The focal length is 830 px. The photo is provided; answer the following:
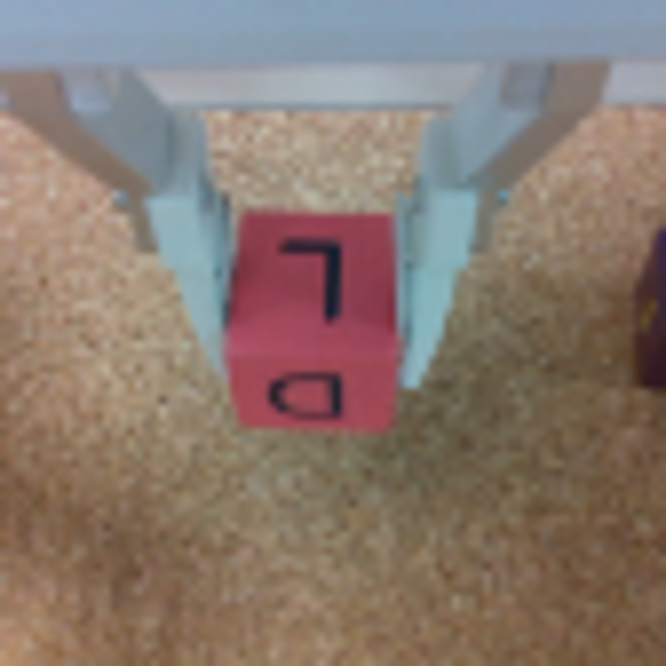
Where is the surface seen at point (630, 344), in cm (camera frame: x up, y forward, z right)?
(-0.3, 25.3, 8.7)

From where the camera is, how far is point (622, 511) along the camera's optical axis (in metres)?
0.232

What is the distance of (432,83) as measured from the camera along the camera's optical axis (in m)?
0.293

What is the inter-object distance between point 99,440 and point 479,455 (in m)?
0.117

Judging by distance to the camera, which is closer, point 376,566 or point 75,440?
point 376,566

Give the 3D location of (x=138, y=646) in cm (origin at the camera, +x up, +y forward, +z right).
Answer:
(-8.6, 23.3, -5.6)

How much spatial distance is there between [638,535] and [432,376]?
0.073 metres

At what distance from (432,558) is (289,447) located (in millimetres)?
53

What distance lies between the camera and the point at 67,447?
0.857ft

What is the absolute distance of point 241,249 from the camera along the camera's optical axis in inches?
7.40

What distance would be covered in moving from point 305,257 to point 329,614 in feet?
0.340

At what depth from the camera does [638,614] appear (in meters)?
0.220

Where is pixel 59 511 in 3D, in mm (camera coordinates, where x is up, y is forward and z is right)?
(-53, 253, -85)

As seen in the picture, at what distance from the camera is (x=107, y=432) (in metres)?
0.262

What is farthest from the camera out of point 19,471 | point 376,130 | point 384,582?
point 376,130

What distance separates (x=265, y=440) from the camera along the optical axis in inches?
9.99

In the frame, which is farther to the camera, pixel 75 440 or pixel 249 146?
pixel 249 146

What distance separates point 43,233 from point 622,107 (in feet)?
0.681

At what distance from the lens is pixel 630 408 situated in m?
0.244

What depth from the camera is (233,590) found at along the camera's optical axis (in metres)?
0.236

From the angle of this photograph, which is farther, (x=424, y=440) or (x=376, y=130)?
(x=376, y=130)

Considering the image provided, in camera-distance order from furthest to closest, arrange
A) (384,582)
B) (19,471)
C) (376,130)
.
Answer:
(376,130), (19,471), (384,582)

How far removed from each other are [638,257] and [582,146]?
0.046 meters
